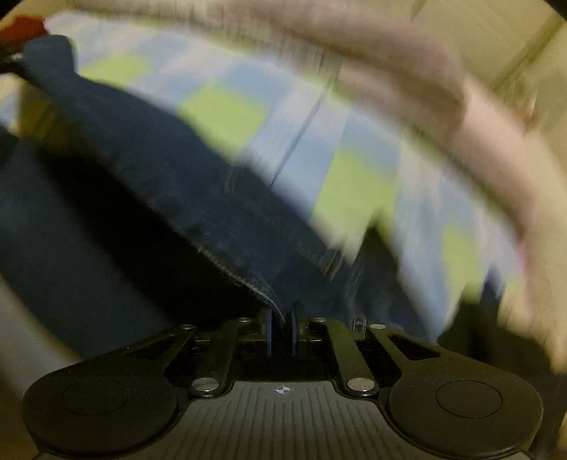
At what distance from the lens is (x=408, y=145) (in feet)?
1.976

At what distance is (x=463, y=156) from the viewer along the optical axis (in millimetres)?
605

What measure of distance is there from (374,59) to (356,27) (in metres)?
0.114

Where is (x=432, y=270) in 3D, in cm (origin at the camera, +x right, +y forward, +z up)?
(25.9, 41.8, -4.5)

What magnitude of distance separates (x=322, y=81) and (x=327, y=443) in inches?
28.50

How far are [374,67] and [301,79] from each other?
0.196 metres

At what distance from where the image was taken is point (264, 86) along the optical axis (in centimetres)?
48.3

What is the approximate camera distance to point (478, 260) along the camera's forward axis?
503 millimetres

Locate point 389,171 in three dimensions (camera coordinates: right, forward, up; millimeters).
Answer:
(212, 504, 154)

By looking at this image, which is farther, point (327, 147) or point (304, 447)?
point (327, 147)

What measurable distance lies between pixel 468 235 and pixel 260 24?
2.492ft

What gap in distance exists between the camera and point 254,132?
0.408 meters

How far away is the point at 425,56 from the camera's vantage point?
496 millimetres

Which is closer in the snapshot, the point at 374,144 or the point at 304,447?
the point at 304,447

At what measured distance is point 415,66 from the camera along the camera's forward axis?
504 millimetres

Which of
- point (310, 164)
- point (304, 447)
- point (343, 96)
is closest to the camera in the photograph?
point (304, 447)

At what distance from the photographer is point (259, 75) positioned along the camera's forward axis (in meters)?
0.501
